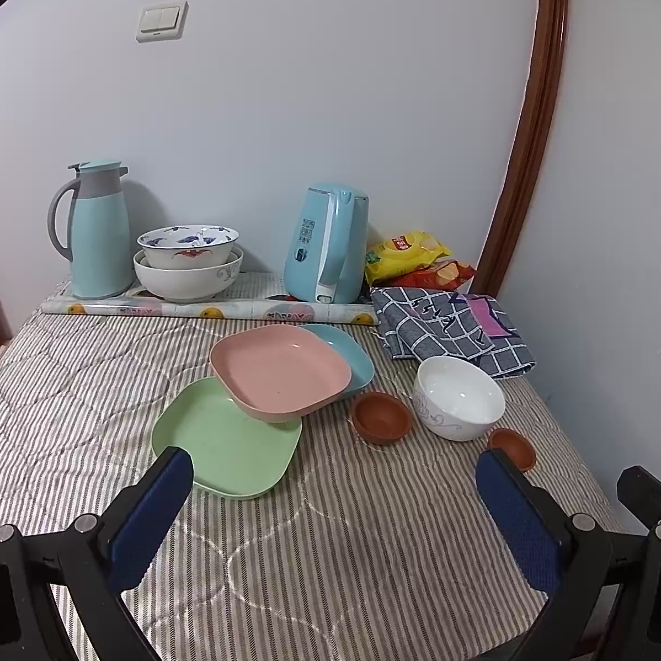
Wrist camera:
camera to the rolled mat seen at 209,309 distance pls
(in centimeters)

around 50.1 centimeters

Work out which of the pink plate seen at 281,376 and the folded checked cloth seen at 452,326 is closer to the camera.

the pink plate

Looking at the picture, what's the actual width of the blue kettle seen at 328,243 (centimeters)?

around 13.1 centimeters

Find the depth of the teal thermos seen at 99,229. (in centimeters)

around 43.5 centimeters

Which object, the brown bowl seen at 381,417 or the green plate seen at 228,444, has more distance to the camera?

the brown bowl

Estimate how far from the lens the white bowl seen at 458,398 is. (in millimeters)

around 434 millimeters

